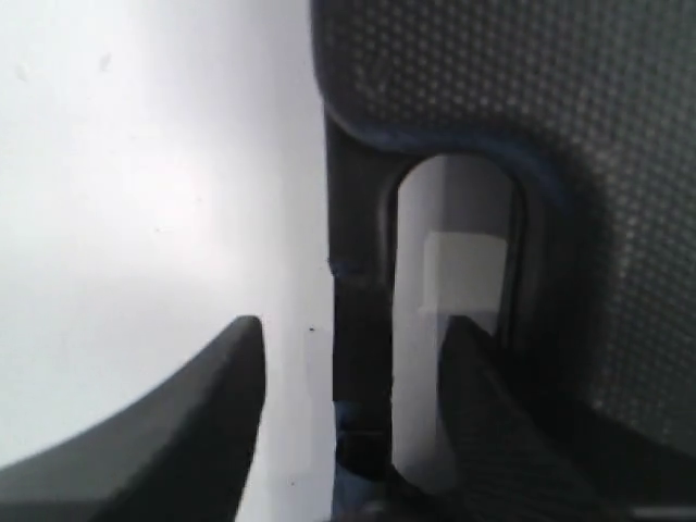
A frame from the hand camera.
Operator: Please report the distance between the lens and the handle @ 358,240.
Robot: 10.5 cm.
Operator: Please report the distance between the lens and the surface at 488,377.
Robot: 9.0 cm.
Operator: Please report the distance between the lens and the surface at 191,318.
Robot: 16.8 cm.
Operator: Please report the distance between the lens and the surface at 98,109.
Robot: 14.9 cm.
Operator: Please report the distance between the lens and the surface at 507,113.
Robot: 7.8 cm.
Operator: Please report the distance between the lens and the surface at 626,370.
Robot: 8.3 cm.
